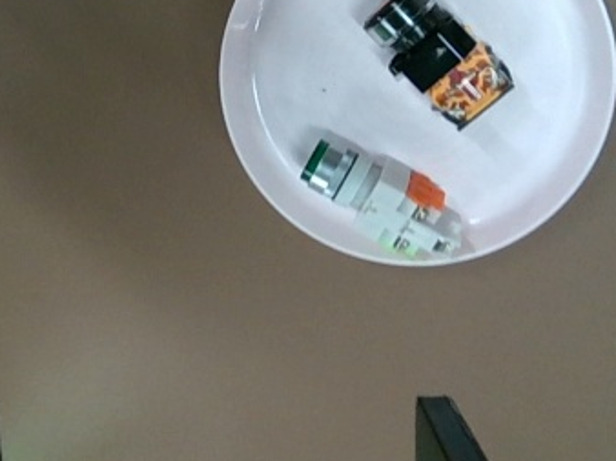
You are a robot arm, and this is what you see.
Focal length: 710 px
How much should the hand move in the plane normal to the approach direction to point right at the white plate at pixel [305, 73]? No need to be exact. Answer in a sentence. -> It's 4cm to the right and 8cm up in the gripper's frame.
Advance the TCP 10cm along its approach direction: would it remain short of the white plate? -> Yes.
